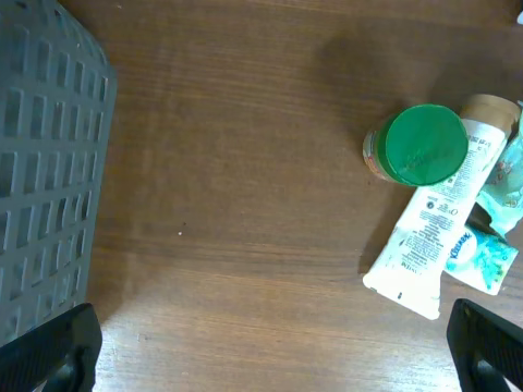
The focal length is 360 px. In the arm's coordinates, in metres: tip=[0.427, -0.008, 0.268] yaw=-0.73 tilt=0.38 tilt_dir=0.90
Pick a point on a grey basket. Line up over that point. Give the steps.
Grey basket: at (22, 76)
Spot straight below the gripper: (282, 209)
Gap right in the picture ≈ -0.151 m
Gap up in the picture ≈ 0.093 m
Picture right, in the arm's axes = (cos(yaw), sin(yaw)) = (cos(-0.73), sin(-0.73)) = (0.745, -0.667)
Picture up, in the arm's axes = (-sin(yaw), cos(yaw)) = (0.667, 0.745)
Move = gap right × picture right + gap up × picture up = -0.151 × (0.745, -0.667) + 0.093 × (0.667, 0.745) = (-0.050, 0.170) m
Target = tip + move = (0.427, -0.008) + (-0.050, 0.170) = (0.377, 0.162) m
Distance to move = √((-0.050)² + 0.170²) = 0.177 m
Already lined up (within 0.02 m)? 0.177 ≥ 0.02, so no
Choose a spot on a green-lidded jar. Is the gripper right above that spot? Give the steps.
Green-lidded jar: at (414, 150)
Spot straight below the gripper: (282, 209)
Gap right in the picture ≈ 0.104 m
Gap up in the picture ≈ 0.057 m
Picture right, in the arm's axes = (cos(yaw), sin(yaw)) = (cos(-0.73), sin(-0.73)) = (0.745, -0.667)
Picture up, in the arm's axes = (-sin(yaw), cos(yaw)) = (0.667, 0.745)
Move = gap right × picture right + gap up × picture up = 0.104 × (0.745, -0.667) + 0.057 × (0.667, 0.745) = (0.115, -0.027) m
Target = tip + move = (0.427, -0.008) + (0.115, -0.027) = (0.542, -0.035) m
Distance to move = √(0.115² + (-0.027)²) = 0.118 m
Lined up (within 0.02 m)? 0.118 ≥ 0.02, so no
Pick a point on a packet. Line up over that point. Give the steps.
Packet: at (521, 174)
Spot straight below the gripper: (282, 209)
Gap right in the picture ≈ 0.218 m
Gap up in the picture ≈ 0.040 m
Picture right, in the arm's axes = (cos(yaw), sin(yaw)) = (cos(-0.73), sin(-0.73)) = (0.745, -0.667)
Picture up, in the arm's axes = (-sin(yaw), cos(yaw)) = (0.667, 0.745)
Move = gap right × picture right + gap up × picture up = 0.218 × (0.745, -0.667) + 0.040 × (0.667, 0.745) = (0.189, -0.116) m
Target = tip + move = (0.427, -0.008) + (0.189, -0.116) = (0.616, -0.124) m
Distance to move = √(0.189² + (-0.116)²) = 0.222 m
Already lined up (within 0.02 m)? 0.222 ≥ 0.02, so no
